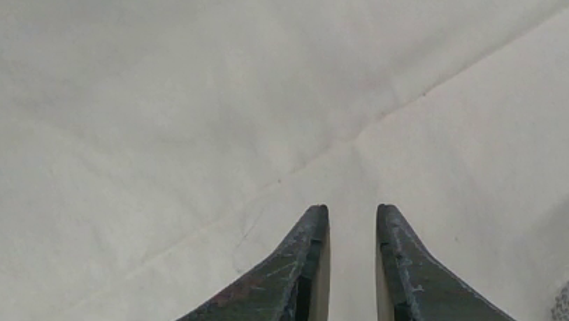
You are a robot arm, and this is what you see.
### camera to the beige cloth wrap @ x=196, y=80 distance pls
11.2 inches

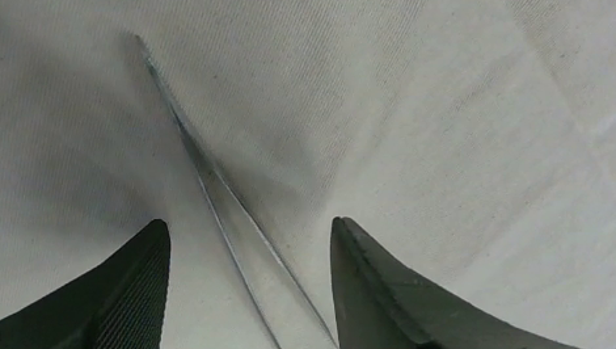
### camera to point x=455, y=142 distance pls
6.6 inches

